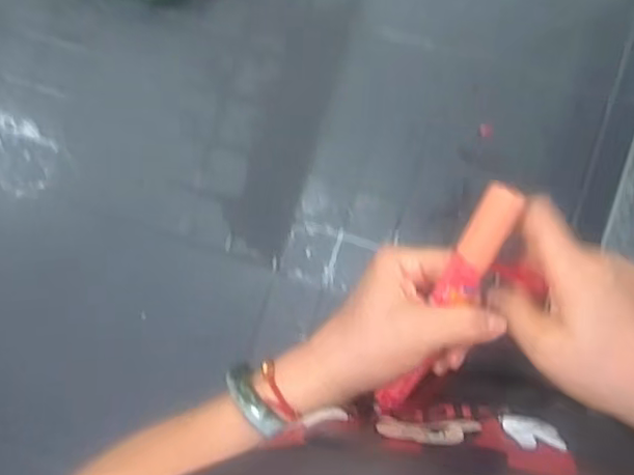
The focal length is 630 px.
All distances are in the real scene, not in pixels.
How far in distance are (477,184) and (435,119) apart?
17.0cm

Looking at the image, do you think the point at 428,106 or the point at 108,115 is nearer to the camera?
the point at 428,106

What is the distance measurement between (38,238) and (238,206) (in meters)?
0.497

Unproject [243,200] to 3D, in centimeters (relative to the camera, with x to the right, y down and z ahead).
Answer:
(-16.5, -8.3, 143.1)

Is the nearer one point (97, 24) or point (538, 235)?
point (538, 235)

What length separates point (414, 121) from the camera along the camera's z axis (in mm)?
1386

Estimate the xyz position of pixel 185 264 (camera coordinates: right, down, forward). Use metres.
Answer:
(-0.298, 0.062, 1.457)

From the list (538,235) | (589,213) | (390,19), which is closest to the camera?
(538,235)

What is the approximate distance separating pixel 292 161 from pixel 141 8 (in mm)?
540

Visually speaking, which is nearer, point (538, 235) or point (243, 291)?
point (538, 235)

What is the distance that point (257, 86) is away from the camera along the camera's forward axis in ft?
4.705

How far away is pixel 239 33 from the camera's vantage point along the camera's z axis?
4.799 ft

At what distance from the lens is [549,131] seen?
132.3cm

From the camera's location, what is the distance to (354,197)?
140.2cm

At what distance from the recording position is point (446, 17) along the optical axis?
138.3cm

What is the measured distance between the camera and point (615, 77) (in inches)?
50.91

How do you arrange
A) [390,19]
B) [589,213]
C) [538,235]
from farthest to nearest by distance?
[390,19], [589,213], [538,235]

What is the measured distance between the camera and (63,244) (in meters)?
1.525

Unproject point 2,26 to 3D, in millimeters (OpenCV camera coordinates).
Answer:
(-773, -521, 1609)

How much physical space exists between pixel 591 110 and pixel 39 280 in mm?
1303

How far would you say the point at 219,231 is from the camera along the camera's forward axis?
4.741ft

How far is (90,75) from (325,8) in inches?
23.12

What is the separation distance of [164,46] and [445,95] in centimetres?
67.5
